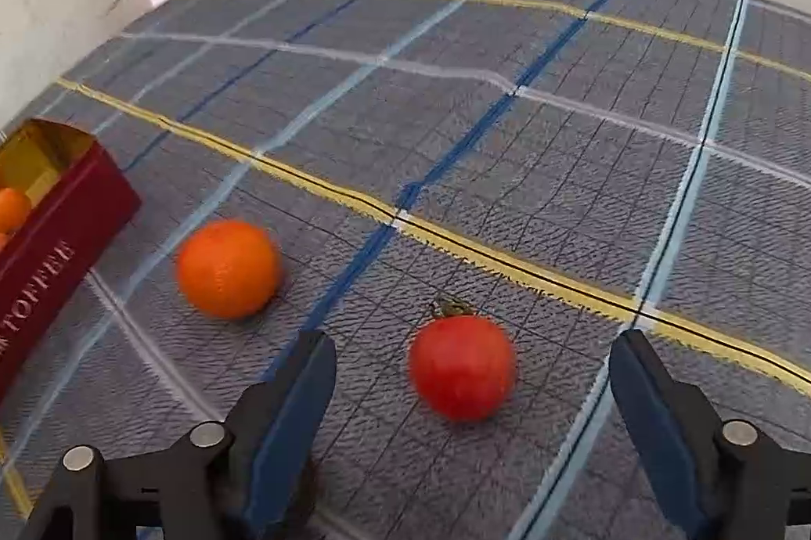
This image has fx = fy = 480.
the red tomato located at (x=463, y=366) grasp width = 3.1cm
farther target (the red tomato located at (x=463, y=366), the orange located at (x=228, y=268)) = The orange
